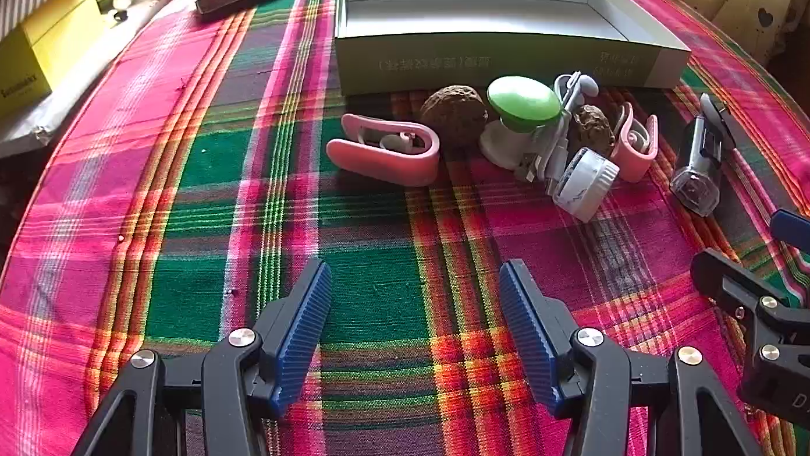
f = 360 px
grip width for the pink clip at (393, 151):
2.6cm
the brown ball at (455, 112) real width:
2.4cm
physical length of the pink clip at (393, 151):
4.6cm
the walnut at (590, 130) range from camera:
14.3cm
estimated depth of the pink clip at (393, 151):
14.1cm
